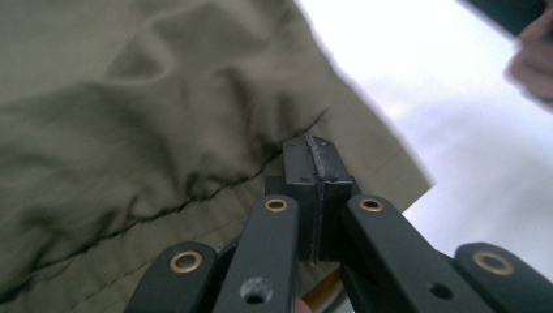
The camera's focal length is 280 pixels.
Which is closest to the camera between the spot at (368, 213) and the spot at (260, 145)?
The spot at (368, 213).
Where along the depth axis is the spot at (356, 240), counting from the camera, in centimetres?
6.8 cm.
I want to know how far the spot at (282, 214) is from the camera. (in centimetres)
6.9 cm.
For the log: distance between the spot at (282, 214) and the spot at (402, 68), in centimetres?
36.1 cm.
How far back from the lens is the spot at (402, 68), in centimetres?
36.5 cm.
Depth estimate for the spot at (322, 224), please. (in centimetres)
8.5 cm.
